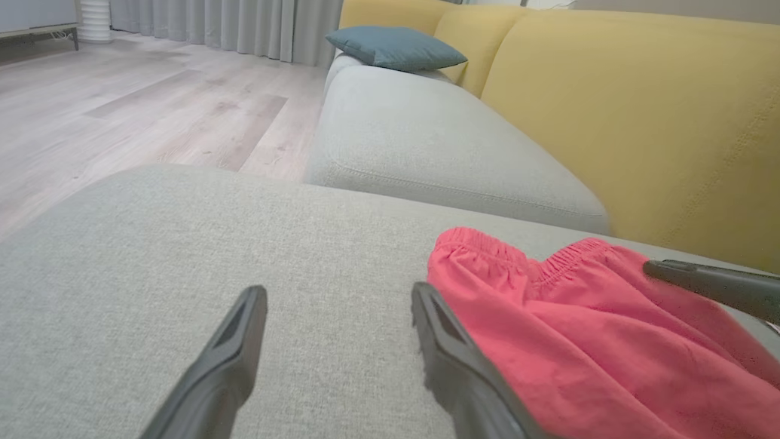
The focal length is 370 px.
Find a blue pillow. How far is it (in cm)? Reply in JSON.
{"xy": [395, 48], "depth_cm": 150.5}
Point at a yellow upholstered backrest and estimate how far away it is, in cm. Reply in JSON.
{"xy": [666, 101], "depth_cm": 62.2}
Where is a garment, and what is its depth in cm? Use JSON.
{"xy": [633, 366], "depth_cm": 19.1}
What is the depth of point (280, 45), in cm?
331.8
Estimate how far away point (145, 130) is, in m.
1.448
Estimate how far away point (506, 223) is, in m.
0.434
